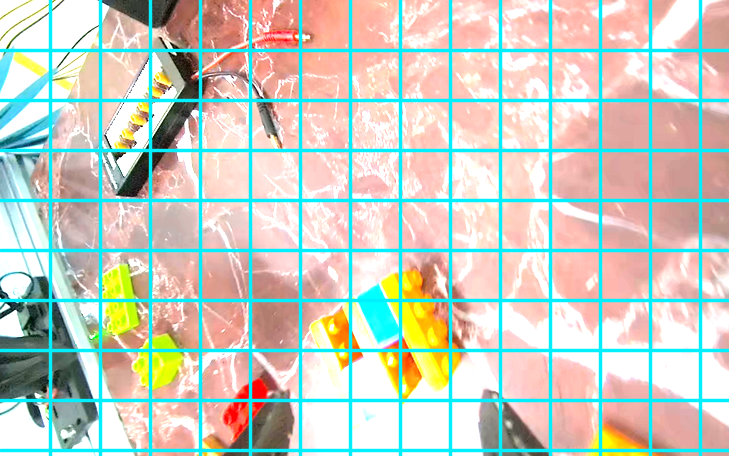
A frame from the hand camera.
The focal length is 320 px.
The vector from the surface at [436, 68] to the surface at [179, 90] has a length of 236 millimetres.
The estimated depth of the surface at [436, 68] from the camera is 209 millimetres.
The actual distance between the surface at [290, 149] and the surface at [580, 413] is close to 253 millimetres.
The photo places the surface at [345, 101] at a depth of 242 millimetres.
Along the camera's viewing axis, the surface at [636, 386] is 158 millimetres out.
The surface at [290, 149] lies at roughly 265 millimetres from the camera.
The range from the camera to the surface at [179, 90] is 302 millimetres.
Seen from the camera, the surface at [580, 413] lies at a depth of 169 millimetres.
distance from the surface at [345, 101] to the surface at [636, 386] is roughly 240 millimetres
